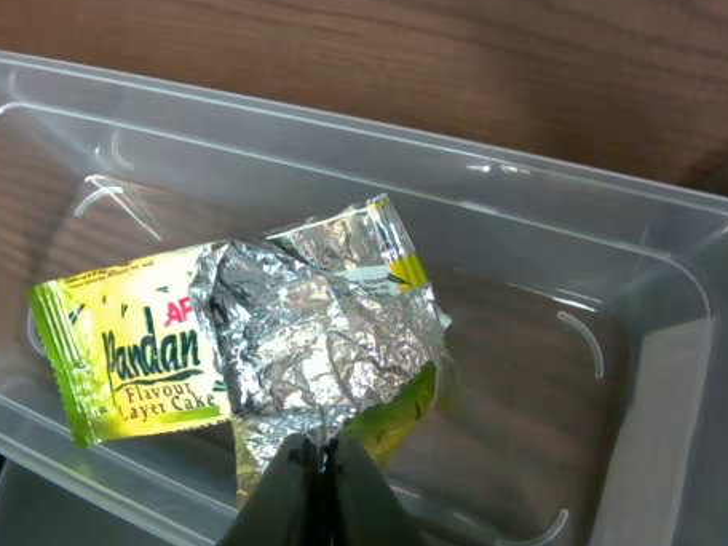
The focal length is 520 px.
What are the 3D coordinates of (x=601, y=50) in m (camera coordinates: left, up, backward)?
(-0.116, 0.110, -0.267)

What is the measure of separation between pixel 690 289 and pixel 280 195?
15.6 cm

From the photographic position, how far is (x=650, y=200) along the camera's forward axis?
0.147m

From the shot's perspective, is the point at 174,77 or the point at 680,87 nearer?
the point at 680,87

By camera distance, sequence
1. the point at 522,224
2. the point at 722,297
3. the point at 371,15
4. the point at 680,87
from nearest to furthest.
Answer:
the point at 722,297, the point at 522,224, the point at 680,87, the point at 371,15

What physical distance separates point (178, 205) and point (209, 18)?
0.413ft

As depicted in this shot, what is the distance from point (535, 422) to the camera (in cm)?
22.1

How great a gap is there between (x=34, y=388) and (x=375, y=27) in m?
0.259

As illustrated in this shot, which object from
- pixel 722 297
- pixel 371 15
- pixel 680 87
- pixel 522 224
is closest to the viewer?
pixel 722 297

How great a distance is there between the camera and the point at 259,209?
25.8 centimetres

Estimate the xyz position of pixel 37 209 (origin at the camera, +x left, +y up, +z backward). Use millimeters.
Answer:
(178, 34, -266)

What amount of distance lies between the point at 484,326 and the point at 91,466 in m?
0.164

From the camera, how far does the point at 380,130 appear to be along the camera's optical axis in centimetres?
16.0

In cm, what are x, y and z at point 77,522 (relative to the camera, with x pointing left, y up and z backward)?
(13.6, -11.8, -23.1)

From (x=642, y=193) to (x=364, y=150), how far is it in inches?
3.18

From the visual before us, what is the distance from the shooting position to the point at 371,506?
0.067 metres

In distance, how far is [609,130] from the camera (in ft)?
0.834

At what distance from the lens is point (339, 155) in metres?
0.180

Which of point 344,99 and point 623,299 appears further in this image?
point 344,99

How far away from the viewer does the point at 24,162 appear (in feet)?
0.801

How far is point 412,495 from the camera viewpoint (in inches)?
8.62

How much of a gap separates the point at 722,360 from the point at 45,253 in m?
0.303

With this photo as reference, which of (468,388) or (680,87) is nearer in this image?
(468,388)
